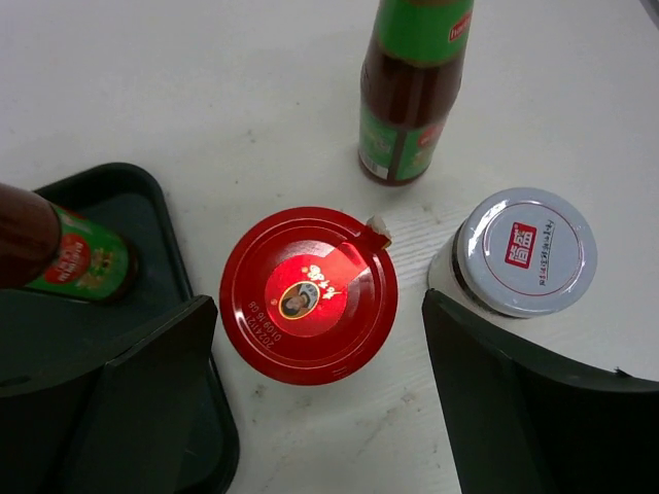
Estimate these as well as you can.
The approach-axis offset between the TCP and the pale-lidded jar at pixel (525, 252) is 1.4 inches.
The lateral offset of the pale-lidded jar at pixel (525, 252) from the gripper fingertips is 3.7 inches right.
